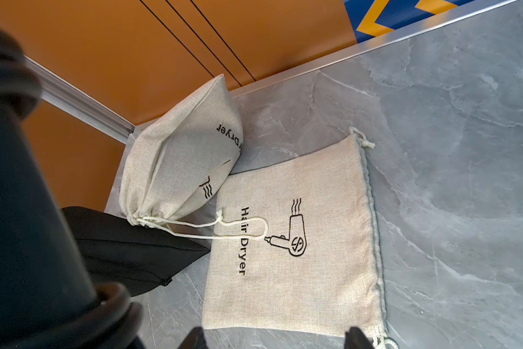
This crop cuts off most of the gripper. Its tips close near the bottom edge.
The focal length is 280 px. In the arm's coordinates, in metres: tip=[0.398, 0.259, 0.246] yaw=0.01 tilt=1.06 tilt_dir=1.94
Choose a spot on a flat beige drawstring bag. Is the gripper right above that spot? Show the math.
Flat beige drawstring bag: at (294, 285)
Spot straight below the gripper: (403, 343)
Gap right in the image ≈ -0.110 m
Gap up in the image ≈ 0.058 m
Image right, in the arm's axes = (cos(yaw), sin(yaw)) = (cos(0.01), sin(0.01)) = (1.000, 0.010)
Image up, in the arm's axes = (-sin(yaw), cos(yaw)) = (-0.010, 1.000)
Move = gap right × image right + gap up × image up = -0.110 × (1.000, 0.010) + 0.058 × (-0.010, 1.000) = (-0.111, 0.057) m
Target = tip + move = (0.398, 0.259) + (-0.111, 0.057) = (0.287, 0.316) m
Distance to move = √((-0.111)² + 0.057²) = 0.125 m
Lined up (within 0.02 m)? 0.125 ≥ 0.02, so no
